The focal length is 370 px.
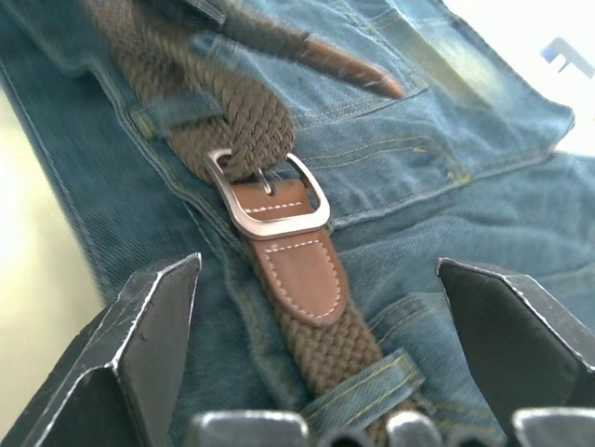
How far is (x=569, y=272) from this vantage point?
8.76 inches

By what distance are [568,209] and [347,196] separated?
0.199 metres

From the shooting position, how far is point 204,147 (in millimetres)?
136

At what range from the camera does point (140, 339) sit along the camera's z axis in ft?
0.201

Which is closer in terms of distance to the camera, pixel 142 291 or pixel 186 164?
pixel 142 291

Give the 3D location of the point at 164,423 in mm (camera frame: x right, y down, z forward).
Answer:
(-26, 37, 67)

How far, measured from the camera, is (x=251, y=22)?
12.8 cm

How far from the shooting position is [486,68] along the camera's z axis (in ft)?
1.261

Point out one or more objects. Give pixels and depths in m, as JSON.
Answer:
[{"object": "braided belt", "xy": [325, 344], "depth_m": 0.113}, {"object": "silver buckle", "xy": [271, 200], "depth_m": 0.131}]

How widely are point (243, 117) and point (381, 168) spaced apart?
0.287 ft

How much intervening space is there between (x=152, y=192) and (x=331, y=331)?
0.076 m

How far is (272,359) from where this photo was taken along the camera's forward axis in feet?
0.355

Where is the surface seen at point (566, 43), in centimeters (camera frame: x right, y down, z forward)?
(48.3, -32.6, 65.5)

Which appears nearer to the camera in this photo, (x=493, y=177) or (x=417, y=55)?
(x=493, y=177)

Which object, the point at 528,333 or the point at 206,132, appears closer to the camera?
the point at 528,333

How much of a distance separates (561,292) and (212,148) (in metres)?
0.210

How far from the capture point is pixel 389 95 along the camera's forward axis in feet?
0.404

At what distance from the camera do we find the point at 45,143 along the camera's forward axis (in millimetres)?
122
